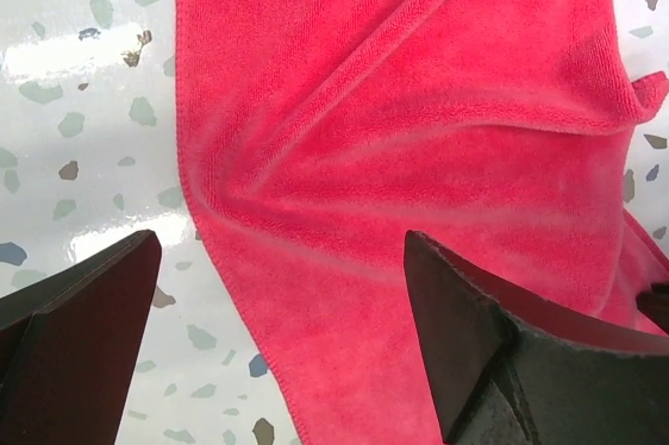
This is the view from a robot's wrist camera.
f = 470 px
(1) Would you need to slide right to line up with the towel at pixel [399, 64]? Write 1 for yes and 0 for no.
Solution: 1
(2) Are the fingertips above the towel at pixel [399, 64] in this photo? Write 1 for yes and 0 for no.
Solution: 0.
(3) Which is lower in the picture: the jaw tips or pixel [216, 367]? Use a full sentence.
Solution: Pixel [216, 367] is lower in the picture.
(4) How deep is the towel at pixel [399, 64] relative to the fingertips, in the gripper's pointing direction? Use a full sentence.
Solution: In the pointing direction, the distance still to close between the jaws and the towel at pixel [399, 64] is 121 millimetres.
